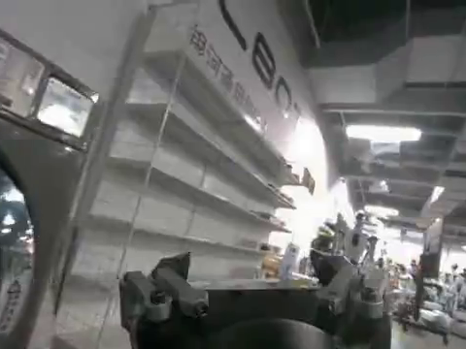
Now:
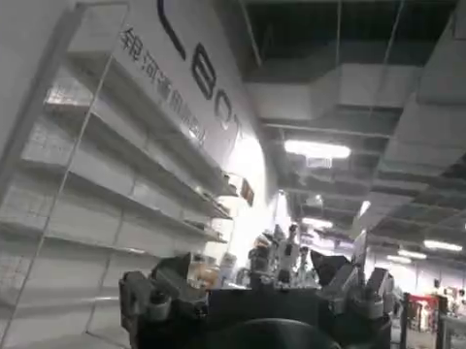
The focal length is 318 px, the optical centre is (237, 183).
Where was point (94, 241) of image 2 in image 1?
[170, 232]
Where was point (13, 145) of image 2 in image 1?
[101, 145]
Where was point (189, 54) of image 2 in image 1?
[250, 45]
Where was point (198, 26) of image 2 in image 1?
[257, 15]
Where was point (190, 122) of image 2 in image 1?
[252, 113]
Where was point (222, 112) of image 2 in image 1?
[283, 101]
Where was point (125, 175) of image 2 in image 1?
[196, 168]
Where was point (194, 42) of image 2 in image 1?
[254, 31]
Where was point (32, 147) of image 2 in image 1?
[117, 145]
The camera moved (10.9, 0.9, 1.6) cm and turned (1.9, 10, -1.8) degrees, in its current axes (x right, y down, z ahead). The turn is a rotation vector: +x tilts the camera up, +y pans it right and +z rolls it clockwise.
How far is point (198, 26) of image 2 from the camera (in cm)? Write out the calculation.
Match in image 1: (257, 15)
Lens distortion: small
Corrected for the turn = (257, 15) rotated by (-1.9, -10, 1.8) degrees = (207, 28)
Shift in x = 207 − 198 = 9 px, too small to triangulate
Estimated depth ≈ 391.0 cm
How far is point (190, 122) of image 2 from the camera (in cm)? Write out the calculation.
Match in image 1: (252, 113)
Lens distortion: small
Corrected for the turn = (252, 113) rotated by (-1.9, -10, 1.8) degrees = (198, 123)
Shift in x = 198 − 190 = 8 px, too small to triangulate
Estimated depth ≈ 399.8 cm
